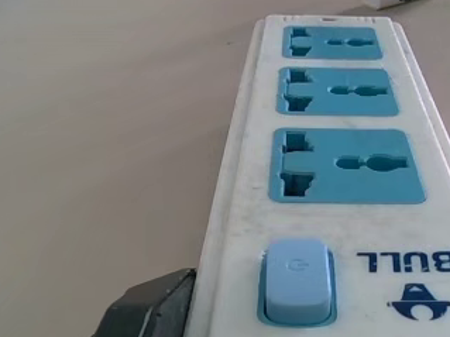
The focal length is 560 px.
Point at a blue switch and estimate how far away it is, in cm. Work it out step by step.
Pixel: (295, 286)
Opposite edges: (261, 282), (332, 282)
Apparent size = 332 - 261 = 71 px
True size ≈ 1.2 cm
Depth = focal length × true size / apparent size = 560 × 1.2 / 71 = 9.5 cm
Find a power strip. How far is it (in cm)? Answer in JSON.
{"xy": [356, 334], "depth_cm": 8.7}
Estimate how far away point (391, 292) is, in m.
0.09
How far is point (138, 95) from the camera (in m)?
0.25
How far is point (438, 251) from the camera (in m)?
0.10
